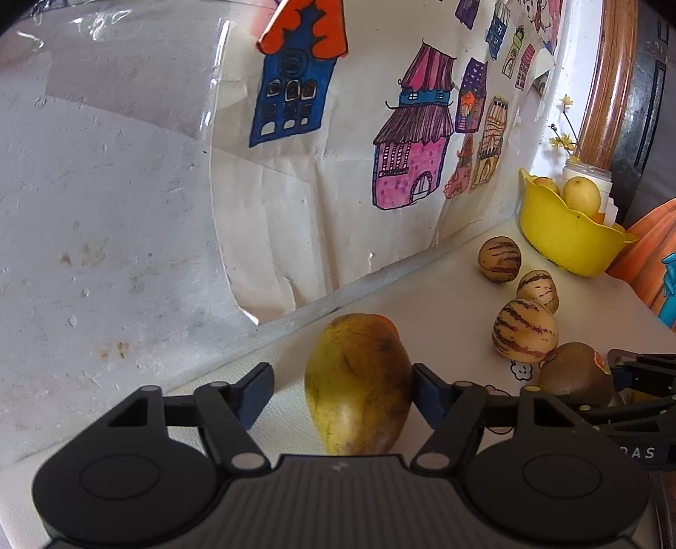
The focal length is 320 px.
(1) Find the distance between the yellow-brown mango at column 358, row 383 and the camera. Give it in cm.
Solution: It's 11.9 centimetres away.
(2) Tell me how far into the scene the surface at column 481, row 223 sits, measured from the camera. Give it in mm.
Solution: Roughly 387 millimetres from the viewpoint.
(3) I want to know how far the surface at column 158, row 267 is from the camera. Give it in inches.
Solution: It's roughly 4.4 inches from the lens.
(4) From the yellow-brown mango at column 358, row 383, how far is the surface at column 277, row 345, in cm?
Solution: The distance is about 7.7 centimetres.
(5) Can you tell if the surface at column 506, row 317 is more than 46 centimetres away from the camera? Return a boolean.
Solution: false
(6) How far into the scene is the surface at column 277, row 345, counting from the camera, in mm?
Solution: The surface at column 277, row 345 sits about 182 millimetres away.
